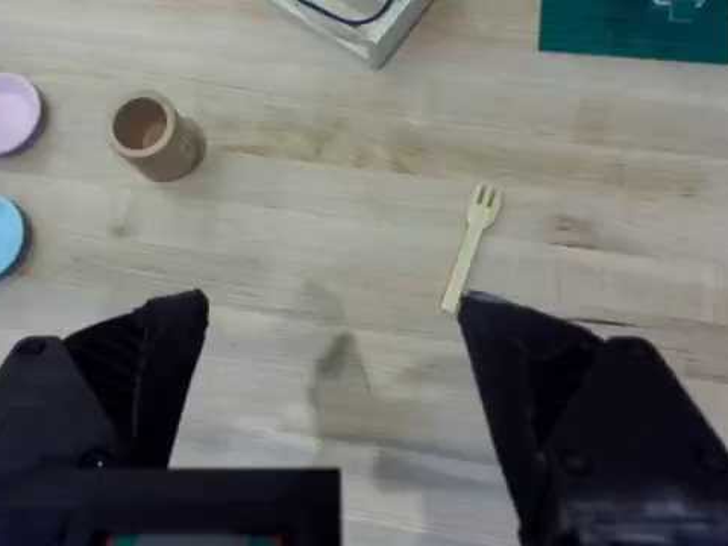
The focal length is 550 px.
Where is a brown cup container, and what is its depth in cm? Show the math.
Position in the image: (153, 137)
Edges: (132, 164), (177, 111)
Span in pixels = sqrt((177 - 132)^2 + (164 - 111)^2) = 70 px
Physical span ≈ 5.6 cm
Distance = focal length * physical span / span in pixels = 550 * 5.6 / 70 = 44.0 cm
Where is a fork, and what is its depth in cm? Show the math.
Position in the image: (484, 205)
Edges: (448, 312), (490, 187)
Span in pixels = sqrt((490 - 448)^2 + (312 - 187)^2) = 132 px
Physical span ≈ 11.2 cm
Distance = focal length * physical span / span in pixels = 550 * 11.2 / 132 = 46.7 cm
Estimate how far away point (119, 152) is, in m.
0.437
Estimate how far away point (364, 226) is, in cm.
47.0
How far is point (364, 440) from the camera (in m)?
0.436
